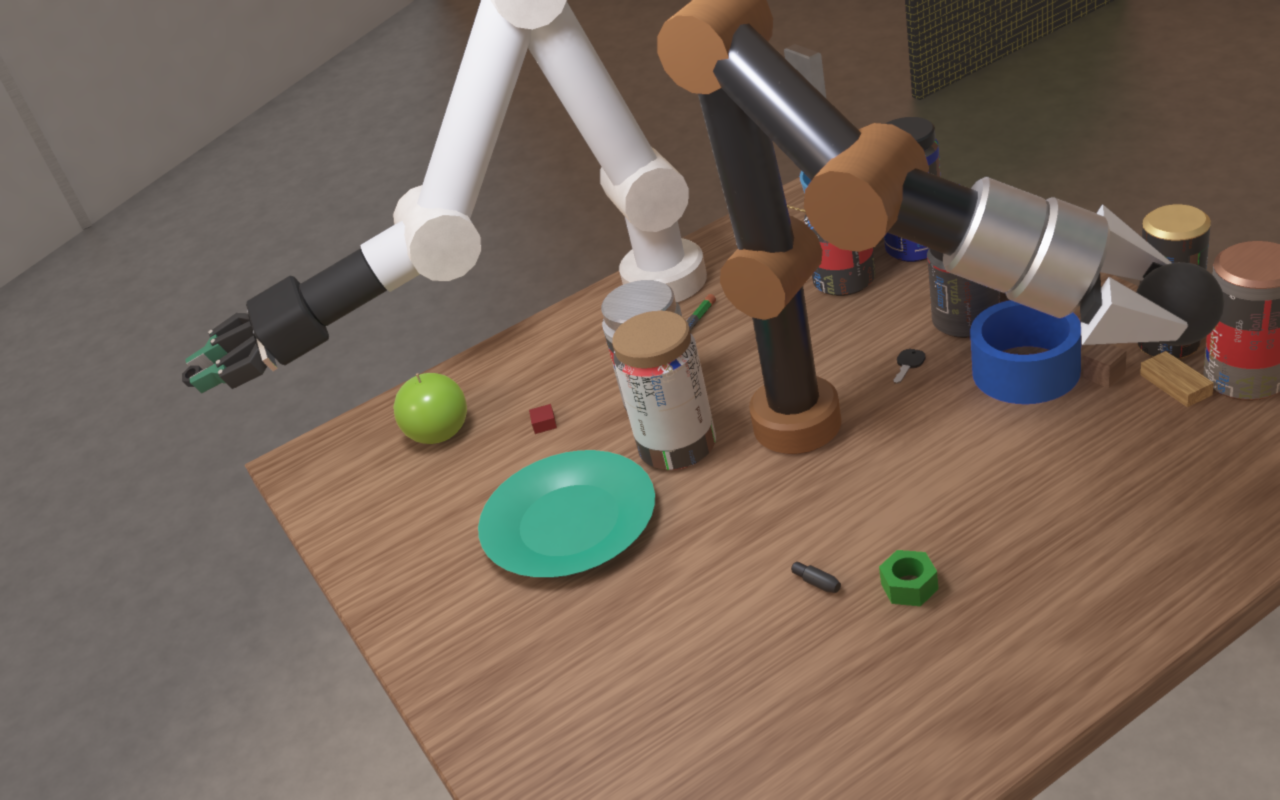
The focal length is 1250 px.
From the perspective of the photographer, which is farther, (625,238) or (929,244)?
(625,238)

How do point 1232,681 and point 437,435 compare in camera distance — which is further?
point 1232,681

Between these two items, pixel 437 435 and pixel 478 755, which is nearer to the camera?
pixel 478 755

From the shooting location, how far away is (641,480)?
1115 mm

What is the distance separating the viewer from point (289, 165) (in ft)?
13.479

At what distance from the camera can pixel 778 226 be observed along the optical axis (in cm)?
100.0

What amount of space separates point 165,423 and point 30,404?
47.3cm

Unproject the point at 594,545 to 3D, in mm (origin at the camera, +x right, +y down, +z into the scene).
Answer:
(-39, 125, 1076)

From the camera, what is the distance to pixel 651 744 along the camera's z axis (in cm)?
90.7

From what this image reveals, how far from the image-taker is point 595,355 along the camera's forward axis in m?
1.306

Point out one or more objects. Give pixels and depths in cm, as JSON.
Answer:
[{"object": "key", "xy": [908, 362], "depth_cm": 118.6}, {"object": "ball", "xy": [1186, 298], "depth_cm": 82.6}]

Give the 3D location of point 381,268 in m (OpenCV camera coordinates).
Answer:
(-0.251, -0.128, 1.213)

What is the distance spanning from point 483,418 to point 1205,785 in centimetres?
120.7

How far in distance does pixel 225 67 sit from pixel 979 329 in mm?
3887

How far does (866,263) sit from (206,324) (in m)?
2.537

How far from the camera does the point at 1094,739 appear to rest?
0.854 m

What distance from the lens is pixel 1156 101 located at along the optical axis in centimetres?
329.6

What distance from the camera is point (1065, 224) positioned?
32.23 inches
